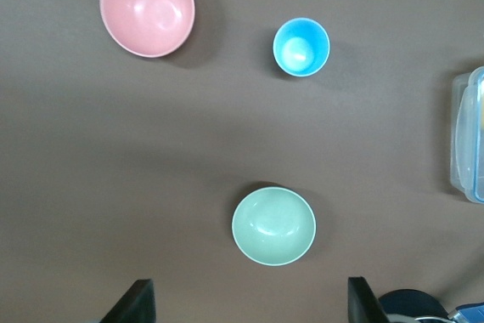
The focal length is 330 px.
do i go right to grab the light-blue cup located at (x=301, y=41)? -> Yes
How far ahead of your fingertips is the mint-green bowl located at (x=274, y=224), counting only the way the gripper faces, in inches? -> 15.9
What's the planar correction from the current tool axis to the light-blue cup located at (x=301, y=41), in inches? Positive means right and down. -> 2.2, -8.1
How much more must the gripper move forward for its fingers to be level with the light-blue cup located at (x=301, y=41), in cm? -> 37.0
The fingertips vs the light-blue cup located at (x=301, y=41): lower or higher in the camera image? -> Lower
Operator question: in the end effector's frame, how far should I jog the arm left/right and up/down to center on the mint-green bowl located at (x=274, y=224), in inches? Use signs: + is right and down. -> 0.6, 3.8
